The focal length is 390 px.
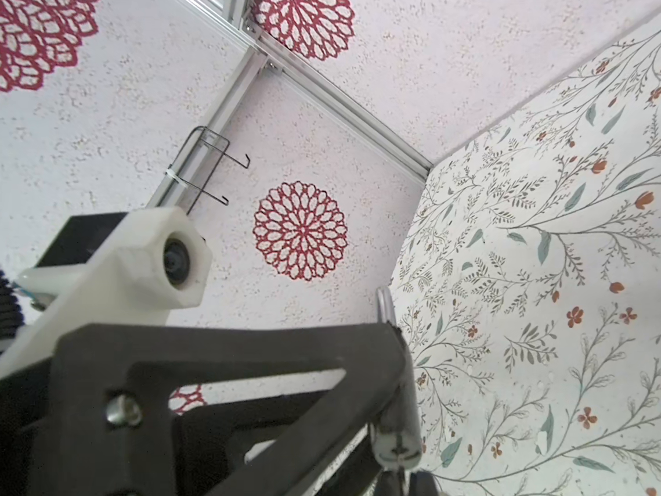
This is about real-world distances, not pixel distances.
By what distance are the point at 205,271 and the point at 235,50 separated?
2.169ft

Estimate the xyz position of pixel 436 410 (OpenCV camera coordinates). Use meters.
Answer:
(0.114, 0.165, 0.398)

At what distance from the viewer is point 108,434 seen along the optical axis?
89 mm

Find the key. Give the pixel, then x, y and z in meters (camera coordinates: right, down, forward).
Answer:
[396,439], at (0.017, 0.047, 0.097)

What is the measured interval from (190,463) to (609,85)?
48.5cm

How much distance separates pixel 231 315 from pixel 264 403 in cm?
54.4

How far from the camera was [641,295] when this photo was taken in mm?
243

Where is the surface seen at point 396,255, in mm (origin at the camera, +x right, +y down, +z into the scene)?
(140, 16, 791)

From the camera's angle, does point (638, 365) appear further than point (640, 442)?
Yes

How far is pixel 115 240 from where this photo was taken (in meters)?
0.160

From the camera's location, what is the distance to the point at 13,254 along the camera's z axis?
59.4cm

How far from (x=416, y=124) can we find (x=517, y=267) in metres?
0.437

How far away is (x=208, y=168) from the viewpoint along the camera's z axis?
67.6 centimetres

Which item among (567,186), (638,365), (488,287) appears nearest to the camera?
(638,365)

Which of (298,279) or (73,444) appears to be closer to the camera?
(73,444)

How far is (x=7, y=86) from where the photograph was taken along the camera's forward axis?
2.060 ft

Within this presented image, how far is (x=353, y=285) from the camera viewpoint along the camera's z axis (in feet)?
2.441

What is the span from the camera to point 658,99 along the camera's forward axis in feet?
1.024
